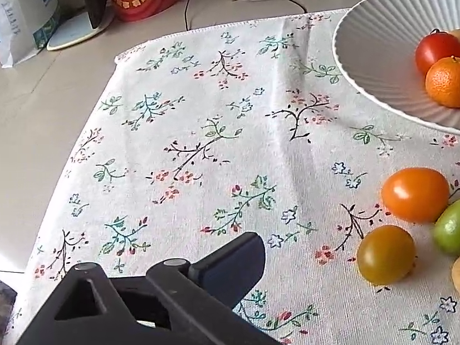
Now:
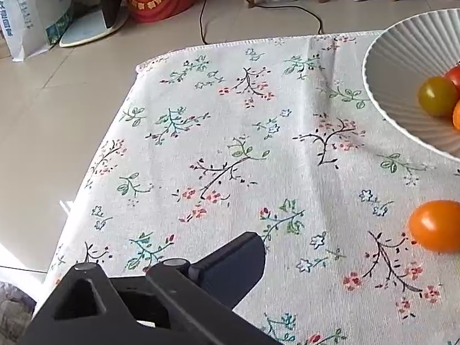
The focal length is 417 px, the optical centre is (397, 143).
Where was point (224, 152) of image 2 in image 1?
[197, 133]
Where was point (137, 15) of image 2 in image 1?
[123, 14]
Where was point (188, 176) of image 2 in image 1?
[162, 159]
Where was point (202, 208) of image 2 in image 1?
[175, 189]
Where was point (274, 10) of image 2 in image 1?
[258, 2]
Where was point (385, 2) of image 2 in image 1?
out of view
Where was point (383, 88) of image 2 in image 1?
[354, 60]
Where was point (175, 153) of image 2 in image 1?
[150, 138]
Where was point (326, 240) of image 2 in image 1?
[298, 214]
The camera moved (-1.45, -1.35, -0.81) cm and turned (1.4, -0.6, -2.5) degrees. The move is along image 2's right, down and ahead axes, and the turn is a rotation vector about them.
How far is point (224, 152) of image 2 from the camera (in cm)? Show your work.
Same point in image 1: (197, 133)
Lens distortion: too large to triangulate
Estimated depth ~ 28.7 cm
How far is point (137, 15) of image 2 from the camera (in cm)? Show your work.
Same point in image 1: (123, 14)
Lens distortion: too large to triangulate
Estimated depth ~ 108.5 cm
